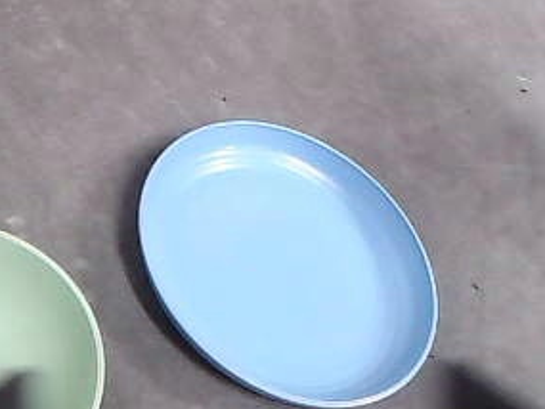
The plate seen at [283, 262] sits 538 millimeters from the camera.
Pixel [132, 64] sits 590 millimeters from the camera.
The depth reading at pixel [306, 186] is 586 millimeters.
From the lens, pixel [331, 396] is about 487 millimeters away.
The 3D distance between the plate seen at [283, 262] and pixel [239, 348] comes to 72 millimeters.
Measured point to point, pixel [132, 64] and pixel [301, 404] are 262 millimeters apart.
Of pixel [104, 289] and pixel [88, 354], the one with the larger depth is pixel [104, 289].
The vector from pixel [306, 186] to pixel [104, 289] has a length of 169 millimeters.
